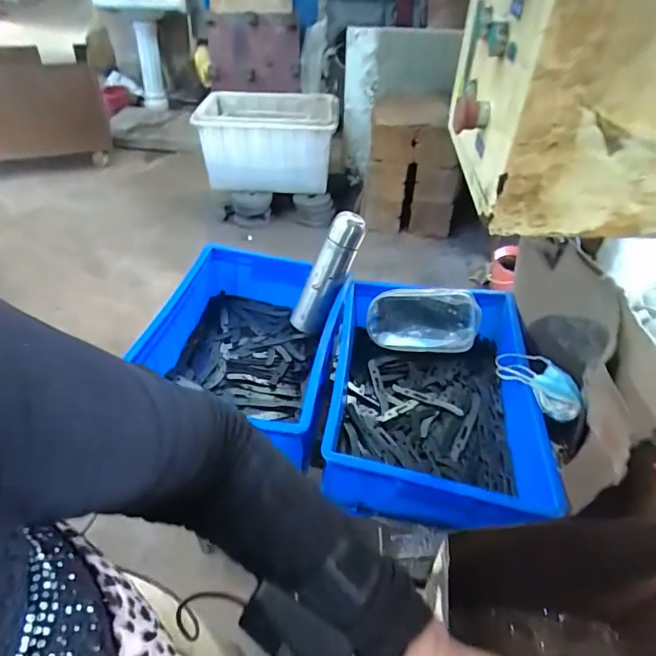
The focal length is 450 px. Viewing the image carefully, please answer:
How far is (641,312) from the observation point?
0.510 meters

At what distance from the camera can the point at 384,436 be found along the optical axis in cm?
70.4

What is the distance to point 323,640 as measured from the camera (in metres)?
0.269

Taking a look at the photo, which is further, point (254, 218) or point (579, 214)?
point (254, 218)

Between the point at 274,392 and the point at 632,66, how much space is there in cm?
62.7

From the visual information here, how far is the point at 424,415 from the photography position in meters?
0.737

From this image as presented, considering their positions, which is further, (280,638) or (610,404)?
(610,404)

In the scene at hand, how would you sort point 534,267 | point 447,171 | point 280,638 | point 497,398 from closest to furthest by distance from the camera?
point 280,638, point 534,267, point 497,398, point 447,171

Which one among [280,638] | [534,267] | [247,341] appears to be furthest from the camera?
[247,341]

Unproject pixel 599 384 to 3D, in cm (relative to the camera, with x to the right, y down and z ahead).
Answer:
(30.1, 6.2, 49.4)

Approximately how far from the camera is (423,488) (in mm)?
541

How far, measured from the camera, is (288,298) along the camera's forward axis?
927 millimetres

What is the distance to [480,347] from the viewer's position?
0.838 meters

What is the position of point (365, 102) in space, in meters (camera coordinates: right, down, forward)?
(0.211, -1.254, 2.479)

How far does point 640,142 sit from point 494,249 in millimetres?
1663

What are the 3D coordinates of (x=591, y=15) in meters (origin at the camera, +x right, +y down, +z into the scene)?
(0.197, -0.233, 0.333)

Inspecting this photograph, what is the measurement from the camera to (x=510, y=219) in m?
0.457

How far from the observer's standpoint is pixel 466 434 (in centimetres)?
71.3

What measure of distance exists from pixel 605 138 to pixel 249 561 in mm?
457

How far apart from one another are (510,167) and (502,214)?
49mm

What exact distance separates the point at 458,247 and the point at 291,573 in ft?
6.500

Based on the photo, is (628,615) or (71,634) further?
(628,615)

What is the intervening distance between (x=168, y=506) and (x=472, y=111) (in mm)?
478
